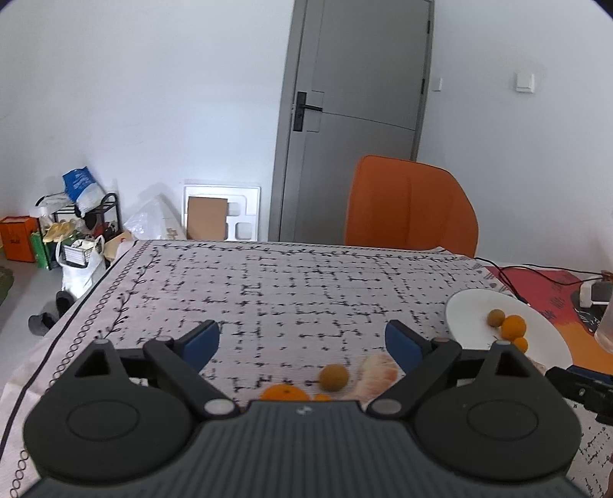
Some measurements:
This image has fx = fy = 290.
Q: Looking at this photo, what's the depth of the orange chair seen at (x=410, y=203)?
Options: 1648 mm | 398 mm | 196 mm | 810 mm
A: 810 mm
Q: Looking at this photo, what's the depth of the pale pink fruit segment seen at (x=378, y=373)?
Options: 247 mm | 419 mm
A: 247 mm
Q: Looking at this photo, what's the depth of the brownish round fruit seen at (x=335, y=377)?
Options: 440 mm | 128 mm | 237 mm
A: 237 mm
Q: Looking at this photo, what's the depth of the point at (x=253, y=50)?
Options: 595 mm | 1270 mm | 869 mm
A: 1270 mm
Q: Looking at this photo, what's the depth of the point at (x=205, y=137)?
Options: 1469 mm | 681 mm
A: 1469 mm
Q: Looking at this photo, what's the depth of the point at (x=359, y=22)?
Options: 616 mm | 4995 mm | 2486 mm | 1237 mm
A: 1237 mm
